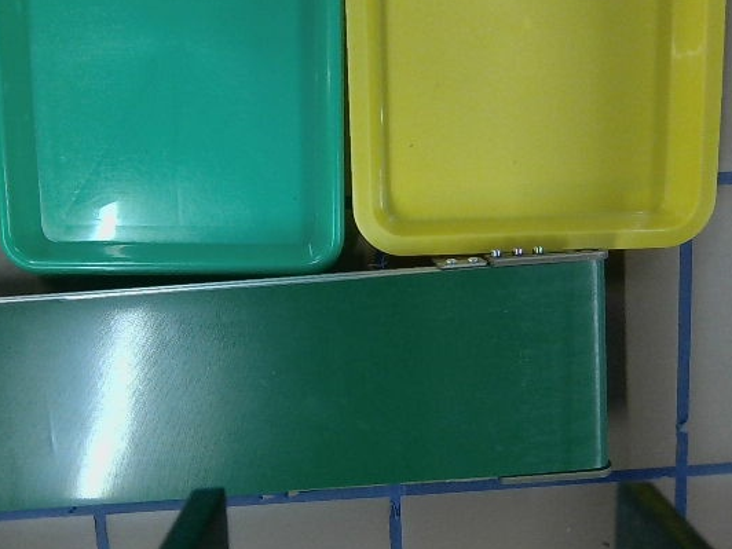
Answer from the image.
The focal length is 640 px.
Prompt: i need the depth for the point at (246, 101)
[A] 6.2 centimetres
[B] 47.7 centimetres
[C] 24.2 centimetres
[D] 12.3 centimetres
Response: B

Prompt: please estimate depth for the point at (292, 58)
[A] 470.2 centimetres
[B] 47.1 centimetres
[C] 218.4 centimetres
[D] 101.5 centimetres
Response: B

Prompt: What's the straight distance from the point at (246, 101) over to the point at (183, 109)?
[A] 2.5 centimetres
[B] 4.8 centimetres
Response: B

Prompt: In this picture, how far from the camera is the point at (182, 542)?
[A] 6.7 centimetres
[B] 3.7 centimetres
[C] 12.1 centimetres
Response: C

